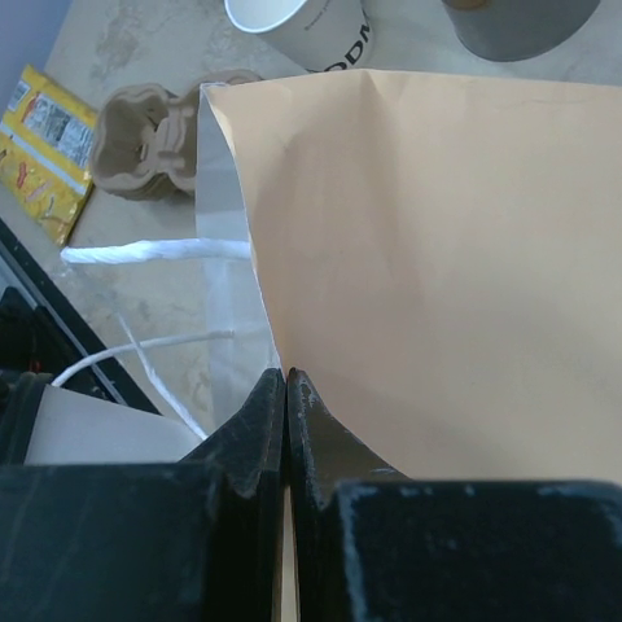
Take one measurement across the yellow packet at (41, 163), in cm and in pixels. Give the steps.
True size ≈ 15.9 cm
Opposite edges: (22, 205), (73, 96)
Size in the image = sqrt((73 - 22)^2 + (205 - 96)^2) = 120 px
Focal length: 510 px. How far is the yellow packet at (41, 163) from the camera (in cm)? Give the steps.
Distance = focal length * true size / size in the image = 510 * 15.9 / 120 = 67.6 cm
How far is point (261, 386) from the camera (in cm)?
12.5
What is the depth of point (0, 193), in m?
0.762
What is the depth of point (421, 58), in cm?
41.1
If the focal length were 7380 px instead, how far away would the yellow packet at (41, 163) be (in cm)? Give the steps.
Distance = focal length * true size / size in the image = 7380 * 15.9 / 120 = 977.9 cm
